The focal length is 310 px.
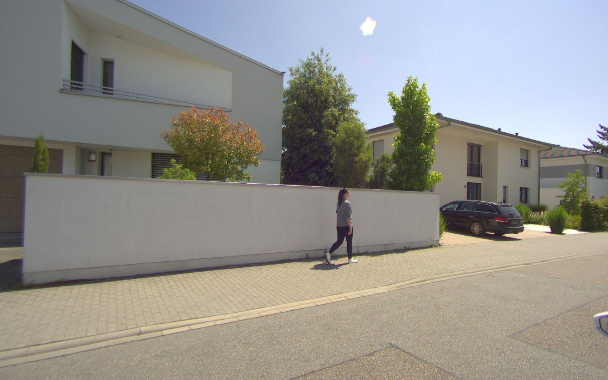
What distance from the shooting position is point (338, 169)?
9.18 metres

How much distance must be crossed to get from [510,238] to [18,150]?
676 inches

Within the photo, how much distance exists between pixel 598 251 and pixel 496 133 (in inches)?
481

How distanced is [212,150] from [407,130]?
6.54 metres

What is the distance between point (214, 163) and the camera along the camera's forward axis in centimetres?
783

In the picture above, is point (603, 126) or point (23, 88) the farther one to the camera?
point (603, 126)

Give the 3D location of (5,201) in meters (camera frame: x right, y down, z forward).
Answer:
(-8.25, 0.24, 8.55)

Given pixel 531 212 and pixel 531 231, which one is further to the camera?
pixel 531 212

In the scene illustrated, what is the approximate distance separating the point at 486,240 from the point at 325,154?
6.96m

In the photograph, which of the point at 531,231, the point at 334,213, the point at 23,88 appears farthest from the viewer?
the point at 531,231

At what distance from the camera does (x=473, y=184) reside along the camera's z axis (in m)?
22.9

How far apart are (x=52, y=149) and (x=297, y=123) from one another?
810 centimetres

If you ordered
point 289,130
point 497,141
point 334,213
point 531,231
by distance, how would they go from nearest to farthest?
point 334,213 < point 289,130 < point 531,231 < point 497,141

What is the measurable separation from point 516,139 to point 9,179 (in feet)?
90.1

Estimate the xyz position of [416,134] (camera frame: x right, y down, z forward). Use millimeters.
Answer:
(3737, -1901, 10610)

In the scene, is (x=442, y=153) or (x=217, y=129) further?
(x=442, y=153)

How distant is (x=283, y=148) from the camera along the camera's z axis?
1374cm

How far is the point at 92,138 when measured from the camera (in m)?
8.92

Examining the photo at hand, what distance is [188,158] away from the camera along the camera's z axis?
781cm

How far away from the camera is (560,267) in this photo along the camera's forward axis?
7387 millimetres

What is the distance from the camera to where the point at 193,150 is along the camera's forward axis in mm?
7985

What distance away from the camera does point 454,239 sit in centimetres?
1184

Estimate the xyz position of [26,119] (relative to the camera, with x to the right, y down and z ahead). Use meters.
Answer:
(-7.34, -1.83, 8.17)
